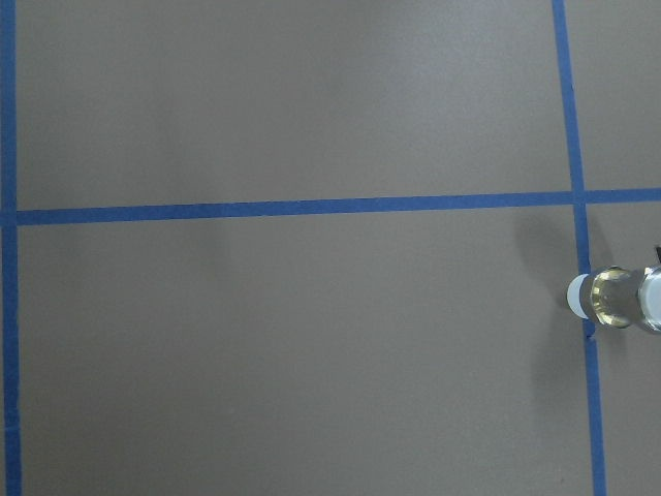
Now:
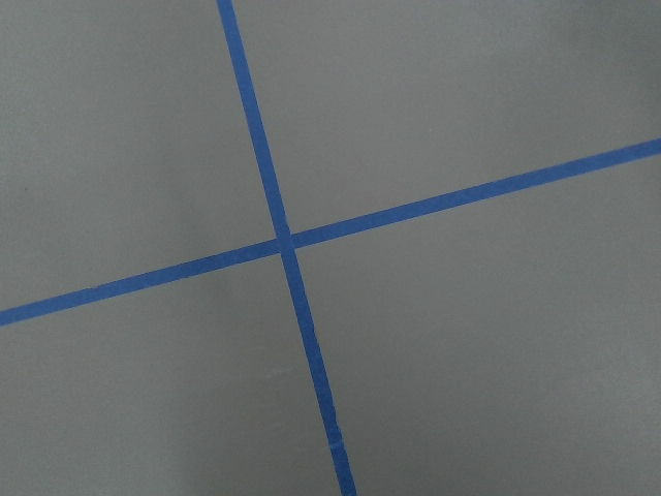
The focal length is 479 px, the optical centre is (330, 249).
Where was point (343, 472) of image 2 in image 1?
[12, 457]
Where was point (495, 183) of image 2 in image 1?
[230, 206]
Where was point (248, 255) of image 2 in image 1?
out of view
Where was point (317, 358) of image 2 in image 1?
[13, 338]
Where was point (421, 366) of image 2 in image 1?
[117, 366]
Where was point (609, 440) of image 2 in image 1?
[281, 469]
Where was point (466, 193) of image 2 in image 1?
[200, 209]
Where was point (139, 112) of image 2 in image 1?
out of view
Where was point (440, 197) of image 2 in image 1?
[174, 208]
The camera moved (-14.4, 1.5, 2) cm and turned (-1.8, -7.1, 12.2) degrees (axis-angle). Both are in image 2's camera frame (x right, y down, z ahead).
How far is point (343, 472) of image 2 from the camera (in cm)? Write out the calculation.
In image 1: (12, 457)
Lens distortion: small
Without the rotation = (12, 457) rotated by (1.8, 7.1, -12.2) degrees = (139, 478)
Shift in x = 139 - 343 = -204 px
Pixels from centre = 139 - 330 = -191 px
Depth = (focal length * move right - pixels from centre * move ahead) / shift = (479 * (-14.4) - (-191) * 2) / (-204) = (-6897.6 - (-382)) / (-204) = -6515.6 / (-204) = 31.9 cm
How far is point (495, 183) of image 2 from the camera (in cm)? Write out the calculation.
In image 1: (230, 206)
Lens distortion: small
Without the rotation = (230, 206) rotated by (1.8, 7.1, -12.2) degrees = (282, 207)
Shift in x = 282 - 495 = -213 px
Pixels from centre = 282 - 330 = -48 px
Depth = (focal length * move right - pixels from centre * move ahead) / shift = (479 * (-14.4) - (-48) * 2) / (-213) = (-6897.6 - (-96)) / (-213) = -6801.6 / (-213) = 31.9 cm
